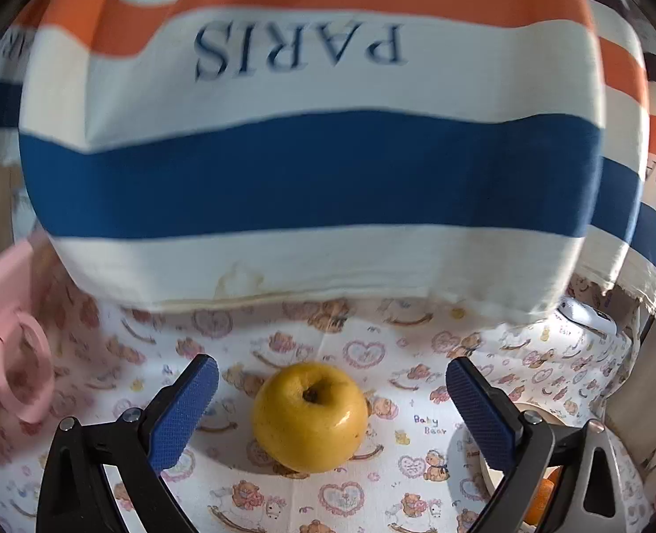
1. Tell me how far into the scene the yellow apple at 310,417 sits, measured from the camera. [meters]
Roughly 0.149 meters.
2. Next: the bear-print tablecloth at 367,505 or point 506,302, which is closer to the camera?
Point 506,302.
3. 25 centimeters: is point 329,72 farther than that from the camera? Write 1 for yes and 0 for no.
0
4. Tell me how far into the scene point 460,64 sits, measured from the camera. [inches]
Roughly 4.4 inches.
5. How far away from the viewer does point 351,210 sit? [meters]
Roughly 0.139 meters.
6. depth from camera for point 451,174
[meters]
Roughly 0.133 meters.
